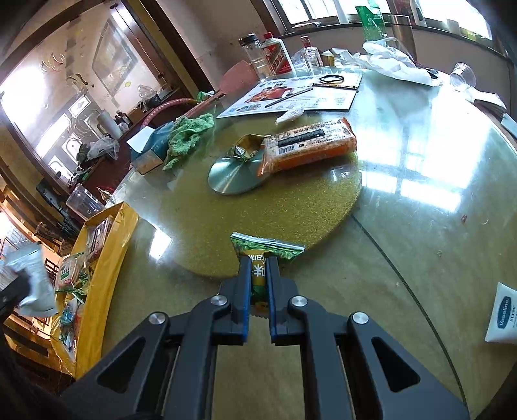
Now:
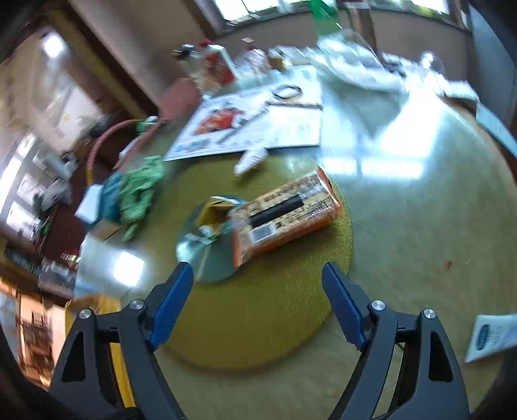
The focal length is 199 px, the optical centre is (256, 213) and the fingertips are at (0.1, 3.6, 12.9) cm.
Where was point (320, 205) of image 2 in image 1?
[338, 136]
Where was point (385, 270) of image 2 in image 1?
[398, 209]
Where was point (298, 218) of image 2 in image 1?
[318, 142]
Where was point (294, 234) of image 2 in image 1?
[313, 154]
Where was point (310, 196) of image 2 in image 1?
[332, 130]
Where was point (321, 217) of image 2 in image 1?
[338, 144]
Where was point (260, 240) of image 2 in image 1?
[283, 154]
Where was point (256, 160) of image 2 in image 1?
[294, 114]
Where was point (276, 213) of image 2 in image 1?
[301, 139]
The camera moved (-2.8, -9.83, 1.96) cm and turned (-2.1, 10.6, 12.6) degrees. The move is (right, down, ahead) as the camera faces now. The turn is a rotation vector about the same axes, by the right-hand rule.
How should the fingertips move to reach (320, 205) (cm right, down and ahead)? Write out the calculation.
Same point in image 1: (338, 136)
Lens distortion: too large to triangulate
Estimated depth ≈ 18.2 cm
Right of the camera ≈ 6.0 cm
Down from the camera ≈ -0.7 cm
From the fingertips = (right, down, depth) - fingertips = (6.0, -0.7, 18.2) - (0.1, 3.6, 12.9) = (5.9, -4.3, 5.3) cm
Between the fingers? no
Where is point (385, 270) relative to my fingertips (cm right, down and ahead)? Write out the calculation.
Same point in image 1: (398, 209)
Lens distortion: too large to triangulate
Estimated depth ≈ 16.4 cm
Right of the camera ≈ 13.0 cm
Down from the camera ≈ 5.8 cm
From the fingertips = (right, down, depth) - fingertips = (13.0, 5.8, 16.4) - (0.1, 3.6, 12.9) = (12.9, 2.2, 3.5) cm
Between the fingers? no
